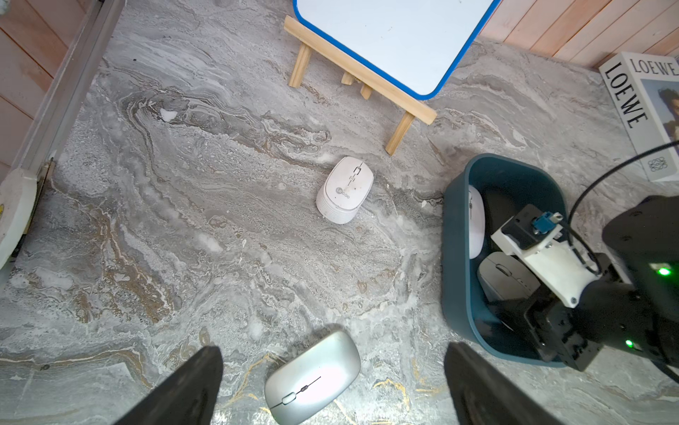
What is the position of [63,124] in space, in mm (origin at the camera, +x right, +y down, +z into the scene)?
(-334, -106, 293)

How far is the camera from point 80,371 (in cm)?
23.5

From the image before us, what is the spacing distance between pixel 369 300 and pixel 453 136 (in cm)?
29.3

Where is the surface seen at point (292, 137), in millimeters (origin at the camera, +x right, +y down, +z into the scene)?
(-62, -105, 345)

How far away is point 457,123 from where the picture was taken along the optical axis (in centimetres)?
41.3

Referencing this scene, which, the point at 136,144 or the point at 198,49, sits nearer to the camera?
the point at 136,144

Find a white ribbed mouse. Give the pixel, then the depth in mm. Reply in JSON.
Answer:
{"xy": [345, 189], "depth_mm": 308}

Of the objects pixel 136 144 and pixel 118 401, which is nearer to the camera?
pixel 118 401

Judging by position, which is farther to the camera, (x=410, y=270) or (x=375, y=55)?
(x=410, y=270)

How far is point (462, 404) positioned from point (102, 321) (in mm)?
337

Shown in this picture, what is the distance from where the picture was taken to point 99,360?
240mm

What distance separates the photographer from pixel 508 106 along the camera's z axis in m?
0.449

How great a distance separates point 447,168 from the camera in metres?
0.384

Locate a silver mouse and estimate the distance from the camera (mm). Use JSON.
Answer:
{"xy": [312, 375], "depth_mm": 259}

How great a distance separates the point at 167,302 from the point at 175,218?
91mm

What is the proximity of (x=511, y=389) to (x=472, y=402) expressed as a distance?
0.012m

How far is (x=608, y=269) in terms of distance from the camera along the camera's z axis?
0.240m

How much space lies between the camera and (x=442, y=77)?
0.910 ft

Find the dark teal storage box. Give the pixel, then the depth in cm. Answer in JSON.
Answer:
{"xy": [455, 257], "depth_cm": 30.2}

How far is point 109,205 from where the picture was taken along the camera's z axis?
27.8 cm
